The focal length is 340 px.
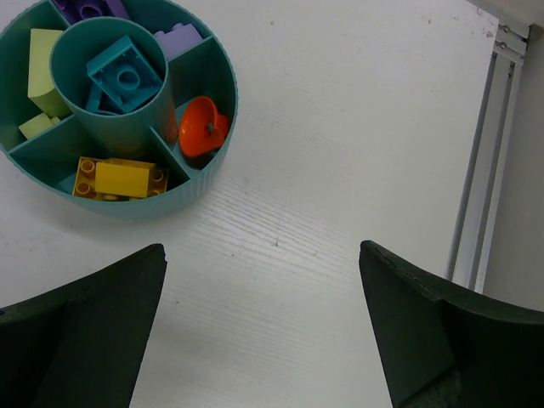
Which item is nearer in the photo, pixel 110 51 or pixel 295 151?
pixel 110 51

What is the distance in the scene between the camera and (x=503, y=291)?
0.361 m

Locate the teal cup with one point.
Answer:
(208, 178)

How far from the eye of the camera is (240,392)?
278mm

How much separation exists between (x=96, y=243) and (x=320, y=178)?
0.210 m

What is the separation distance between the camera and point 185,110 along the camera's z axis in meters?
0.270

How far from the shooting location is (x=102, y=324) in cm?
9.4

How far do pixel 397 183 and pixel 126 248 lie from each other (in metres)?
0.270

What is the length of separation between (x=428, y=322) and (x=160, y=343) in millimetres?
244

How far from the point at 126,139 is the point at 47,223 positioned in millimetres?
122

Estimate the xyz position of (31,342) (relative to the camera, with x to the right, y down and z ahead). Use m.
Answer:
(-0.049, 0.027, 0.067)

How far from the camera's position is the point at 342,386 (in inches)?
11.74

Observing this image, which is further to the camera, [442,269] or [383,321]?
[442,269]

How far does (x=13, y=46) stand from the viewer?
211 mm

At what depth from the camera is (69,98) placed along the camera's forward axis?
19.6 centimetres

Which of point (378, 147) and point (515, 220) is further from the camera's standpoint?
point (515, 220)

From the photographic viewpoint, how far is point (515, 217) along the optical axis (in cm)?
38.6

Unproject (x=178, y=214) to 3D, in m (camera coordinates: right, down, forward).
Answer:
(-0.083, 0.007, 0.295)
